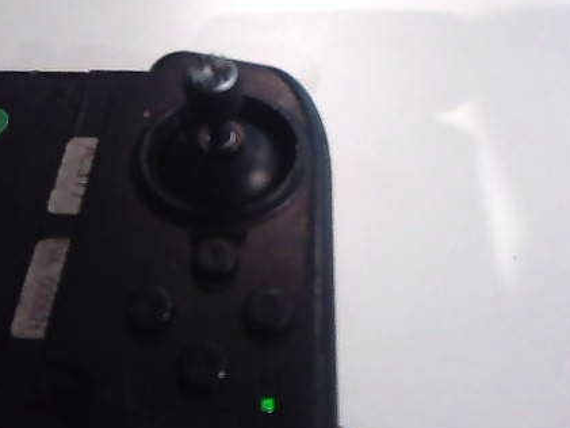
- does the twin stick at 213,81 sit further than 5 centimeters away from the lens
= Yes.
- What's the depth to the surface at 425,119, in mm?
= 165
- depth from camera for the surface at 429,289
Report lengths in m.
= 0.142
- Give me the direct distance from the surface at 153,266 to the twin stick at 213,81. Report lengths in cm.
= 3.1
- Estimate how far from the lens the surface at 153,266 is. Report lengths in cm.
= 9.8
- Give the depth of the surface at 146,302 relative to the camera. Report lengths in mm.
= 93
